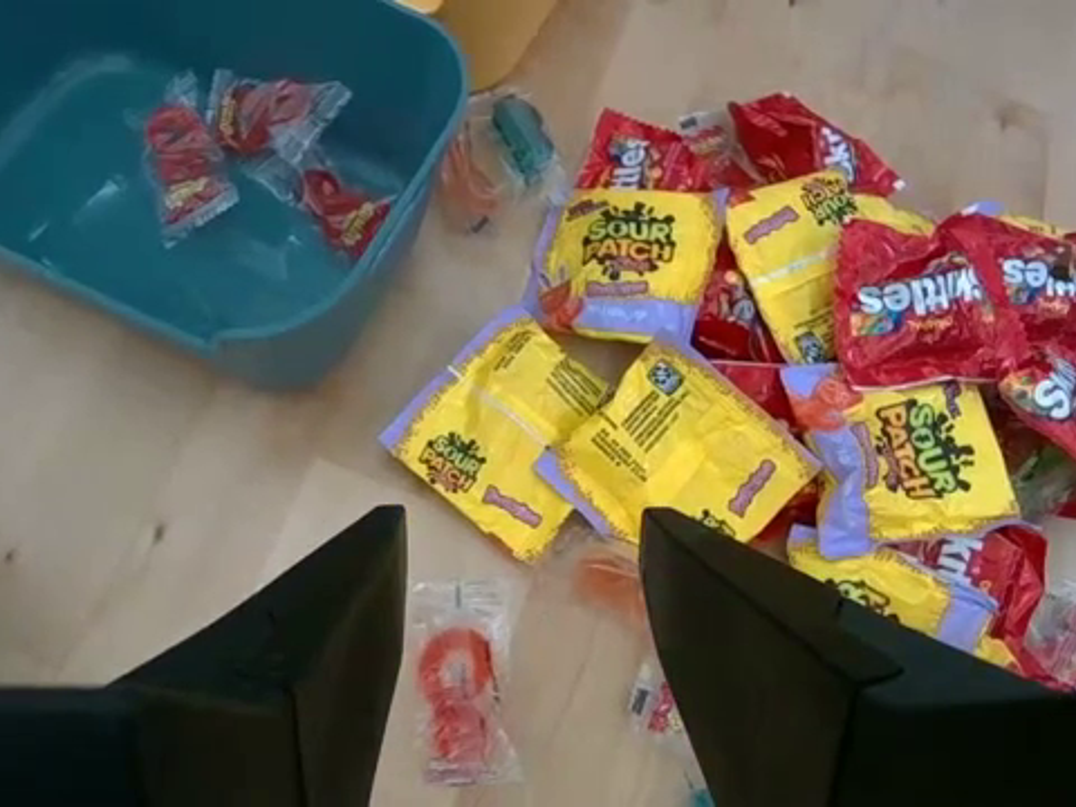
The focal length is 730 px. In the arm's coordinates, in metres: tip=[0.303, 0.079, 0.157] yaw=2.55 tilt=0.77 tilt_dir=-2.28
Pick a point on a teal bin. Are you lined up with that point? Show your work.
Teal bin: at (234, 155)
Going straight down, the gripper lands at: (453, 649)
Gap right in the image ≈ -0.097 m
Gap up in the image ≈ 0.202 m
Image right, in the arm's axes = (cos(yaw), sin(yaw)) = (cos(2.55), sin(2.55)) = (-0.830, 0.558)
Image up, in the arm's axes = (-sin(yaw), cos(yaw)) = (-0.558, -0.830)
Move = gap right × image right + gap up × image up = -0.097 × (-0.830, 0.558) + 0.202 × (-0.558, -0.830) = (-0.032, -0.222) m
Target = tip + move = (0.303, 0.079) + (-0.032, -0.222) = (0.271, -0.143) m
Length of the move = √((-0.032)² + (-0.222)²) = 0.224 m
Lined up (within 0.02 m)? 0.224 ≥ 0.02, so no
